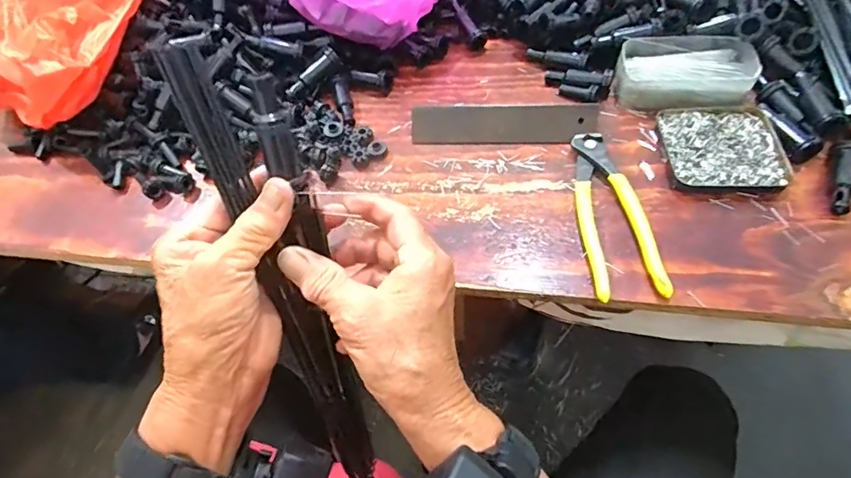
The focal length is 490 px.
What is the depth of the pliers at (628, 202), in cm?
41.2
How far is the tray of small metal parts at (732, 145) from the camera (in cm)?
44.3
